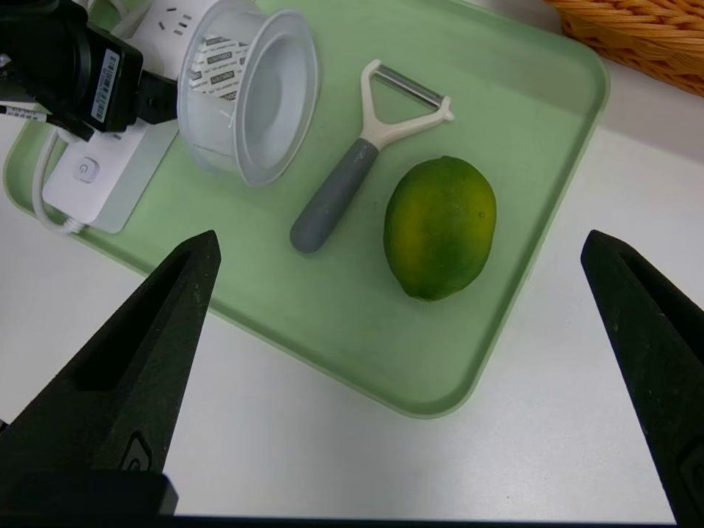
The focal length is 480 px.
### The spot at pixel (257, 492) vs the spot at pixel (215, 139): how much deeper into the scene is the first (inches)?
About 1.8 inches

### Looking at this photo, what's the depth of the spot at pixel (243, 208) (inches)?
About 13.4 inches

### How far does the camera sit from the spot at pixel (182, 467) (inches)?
About 12.6 inches

